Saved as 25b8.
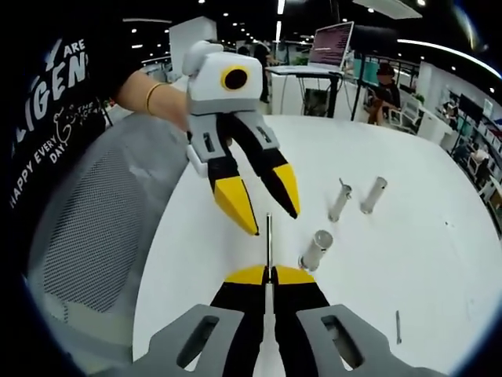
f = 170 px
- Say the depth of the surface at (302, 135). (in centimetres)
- About 41.8 centimeters
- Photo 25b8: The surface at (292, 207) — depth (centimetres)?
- About 14.0 centimeters
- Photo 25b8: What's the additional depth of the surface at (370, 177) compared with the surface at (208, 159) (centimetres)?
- About 16.6 centimeters
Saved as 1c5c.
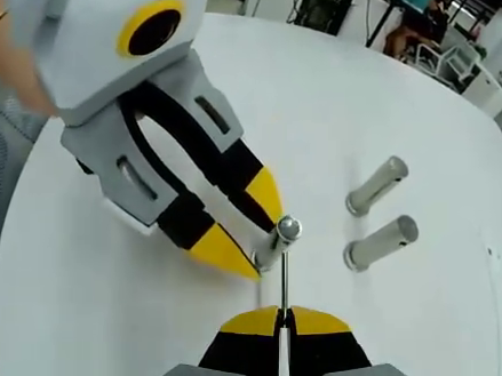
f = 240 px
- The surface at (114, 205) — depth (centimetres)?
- About 9.8 centimeters
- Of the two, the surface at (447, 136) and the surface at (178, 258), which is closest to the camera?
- The surface at (178, 258)
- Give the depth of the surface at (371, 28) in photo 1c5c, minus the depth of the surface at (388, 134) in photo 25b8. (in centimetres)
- 91.6 centimeters
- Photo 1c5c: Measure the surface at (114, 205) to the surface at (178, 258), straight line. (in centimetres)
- About 7.4 centimeters
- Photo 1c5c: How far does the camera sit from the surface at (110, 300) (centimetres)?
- About 13.3 centimeters
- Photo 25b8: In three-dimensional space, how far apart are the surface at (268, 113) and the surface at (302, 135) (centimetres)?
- About 231.7 centimeters
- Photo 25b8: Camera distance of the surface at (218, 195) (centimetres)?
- About 12.4 centimeters
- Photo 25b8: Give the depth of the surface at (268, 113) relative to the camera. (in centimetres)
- About 245.6 centimeters
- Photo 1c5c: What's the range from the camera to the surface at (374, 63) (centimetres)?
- About 39.9 centimeters
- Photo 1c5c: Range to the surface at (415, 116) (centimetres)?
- About 32.4 centimeters
